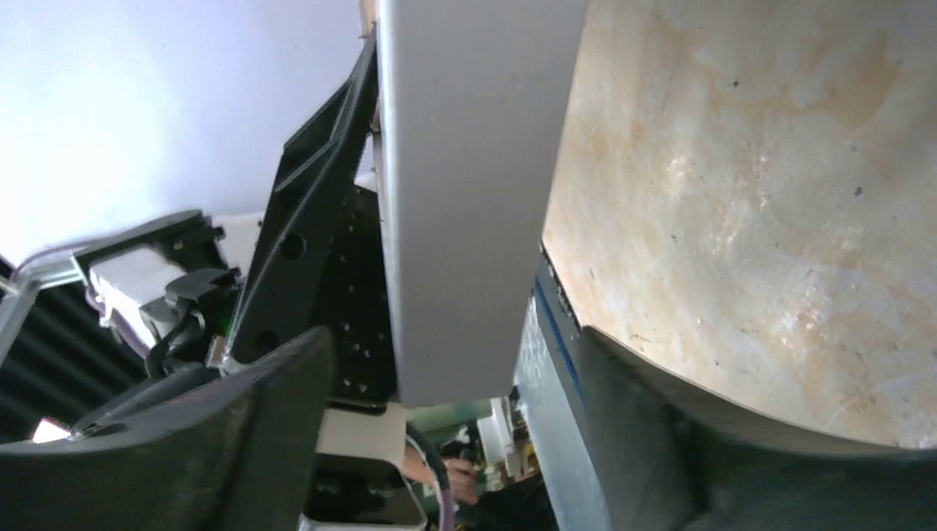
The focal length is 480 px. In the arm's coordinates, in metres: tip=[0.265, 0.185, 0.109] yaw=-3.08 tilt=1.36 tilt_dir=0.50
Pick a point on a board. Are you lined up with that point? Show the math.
Board: at (739, 232)
Going straight down, the gripper lands at: (757, 265)
Error right in the picture: about -0.012 m
Error up in the picture: about -0.002 m
Picture right, in the arm's axes = (cos(yaw), sin(yaw)) = (cos(-3.08), sin(-3.08)) = (-0.998, -0.062)
Picture up, in the arm's axes = (-sin(yaw), cos(yaw)) = (0.062, -0.998)
Move = error right * picture right + error up * picture up = -0.012 * (-0.998, -0.062) + (-0.002) * (0.062, -0.998) = (0.012, 0.003) m
New position = tip + move = (0.265, 0.185) + (0.012, 0.003) = (0.277, 0.188) m
Distance to move = sqrt(0.012^2 + 0.003^2) = 0.012 m
Lined up (within 0.02 m)? 0.012 < 0.02, so yes
